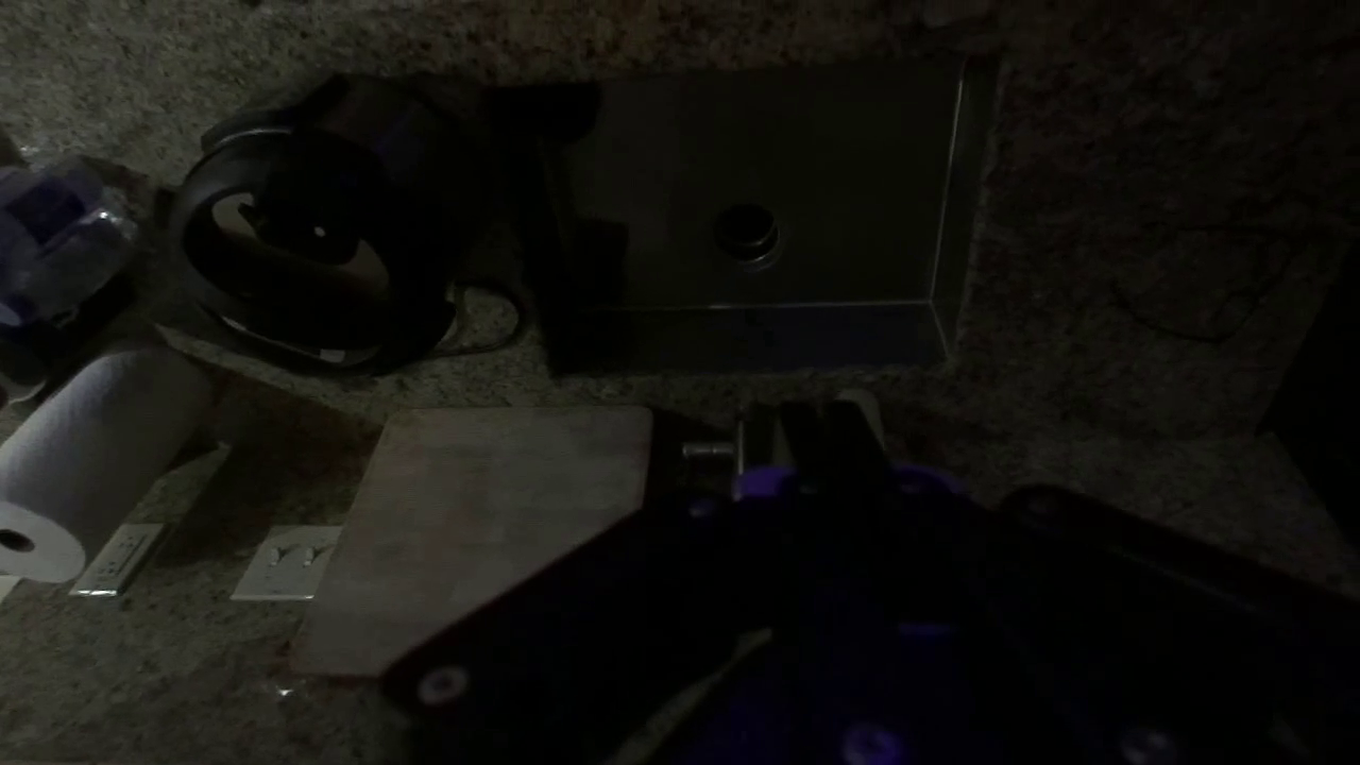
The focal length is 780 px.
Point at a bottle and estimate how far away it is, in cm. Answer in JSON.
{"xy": [64, 224], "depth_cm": 86.8}
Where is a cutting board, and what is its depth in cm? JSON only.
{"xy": [497, 485], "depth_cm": 100.9}
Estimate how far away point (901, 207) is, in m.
1.00
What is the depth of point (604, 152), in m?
0.99
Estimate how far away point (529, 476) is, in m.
1.01
